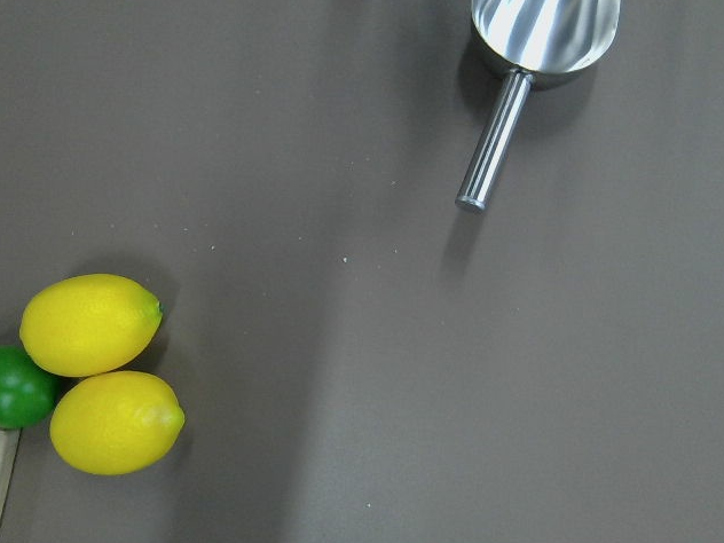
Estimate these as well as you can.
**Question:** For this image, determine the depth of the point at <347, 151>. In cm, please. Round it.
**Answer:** 38 cm, roughly.

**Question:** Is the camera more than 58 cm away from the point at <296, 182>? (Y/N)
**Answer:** N

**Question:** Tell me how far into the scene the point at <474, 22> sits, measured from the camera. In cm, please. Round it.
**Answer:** About 34 cm from the camera.

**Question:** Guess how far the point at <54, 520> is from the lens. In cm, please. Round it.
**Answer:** I'd estimate 39 cm.

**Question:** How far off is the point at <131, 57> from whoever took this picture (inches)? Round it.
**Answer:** 16 in.

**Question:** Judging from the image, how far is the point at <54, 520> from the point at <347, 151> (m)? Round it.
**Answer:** My estimate is 0.34 m.

